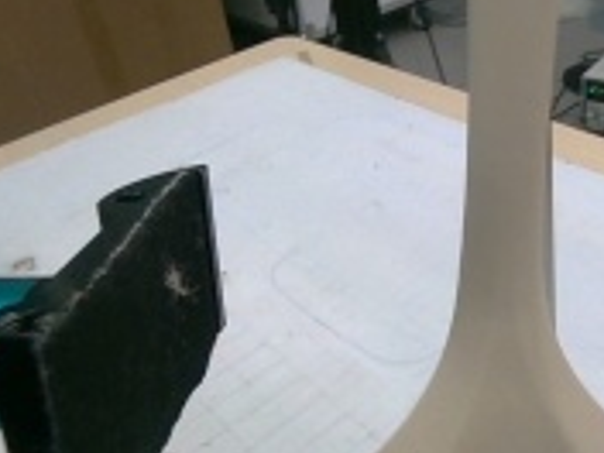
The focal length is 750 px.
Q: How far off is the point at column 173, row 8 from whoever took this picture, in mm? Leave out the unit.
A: 2155
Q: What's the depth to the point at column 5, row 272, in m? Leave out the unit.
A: 0.570
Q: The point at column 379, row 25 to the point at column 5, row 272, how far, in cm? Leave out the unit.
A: 124.6
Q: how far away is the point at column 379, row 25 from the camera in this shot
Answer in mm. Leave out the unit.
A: 1654
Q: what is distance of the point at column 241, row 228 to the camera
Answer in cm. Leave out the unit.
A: 55.3
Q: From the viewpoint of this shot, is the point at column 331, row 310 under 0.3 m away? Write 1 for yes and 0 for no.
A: 0
